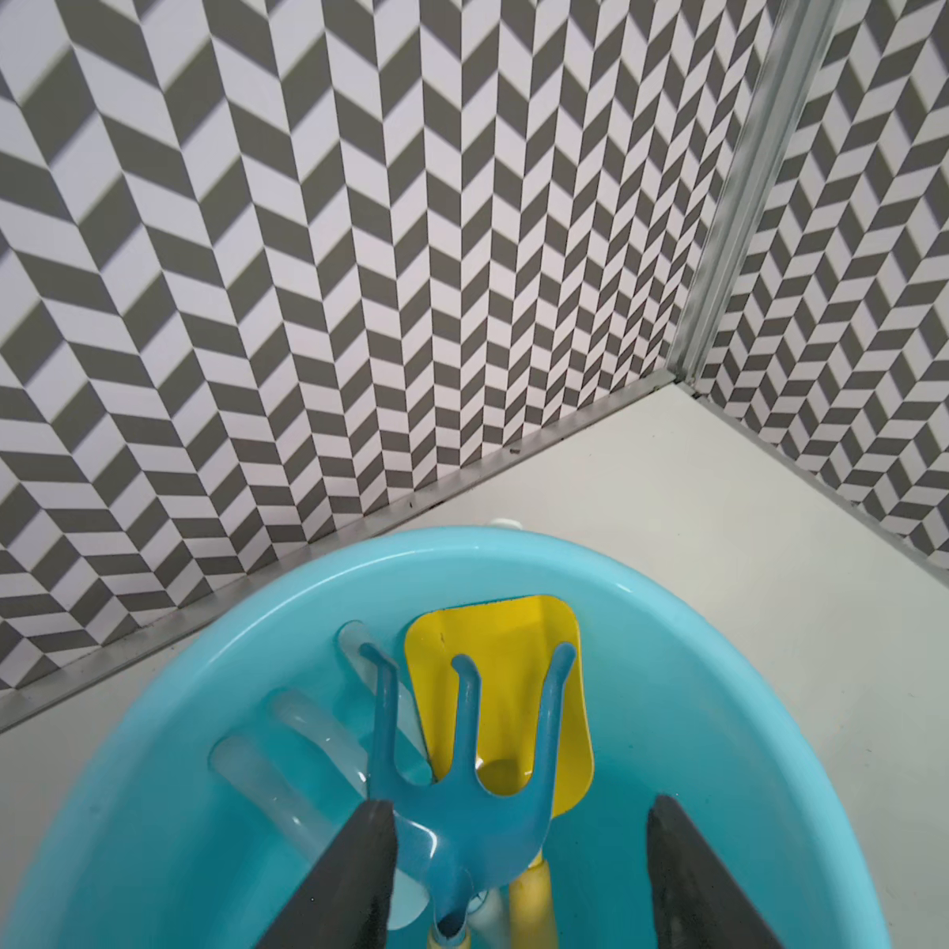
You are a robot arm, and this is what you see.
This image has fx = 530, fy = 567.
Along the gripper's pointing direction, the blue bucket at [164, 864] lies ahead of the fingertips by 33 millimeters.
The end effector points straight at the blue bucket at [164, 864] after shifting 95 millimeters left and 77 millimeters down.
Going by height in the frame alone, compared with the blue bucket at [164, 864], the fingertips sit higher.
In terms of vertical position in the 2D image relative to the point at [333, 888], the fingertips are further up.
